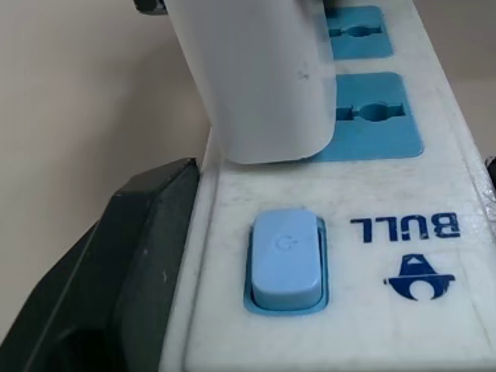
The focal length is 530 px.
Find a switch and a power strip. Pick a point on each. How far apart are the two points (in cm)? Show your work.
Switch: pixel (286, 273), depth ≈ 7.7 cm
Power strip: pixel (430, 348), depth ≈ 7.1 cm
Gap across the image ≈ 2.2 cm
Depth gap = 7.7 - 7.1 = 0.6 cm
Straight-line distance = √(gap across the image² + depth gap²) = √(2.2² + 0.6²) = 2.3 cm
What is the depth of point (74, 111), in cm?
18.0
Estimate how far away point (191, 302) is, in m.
0.079
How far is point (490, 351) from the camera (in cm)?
7.0
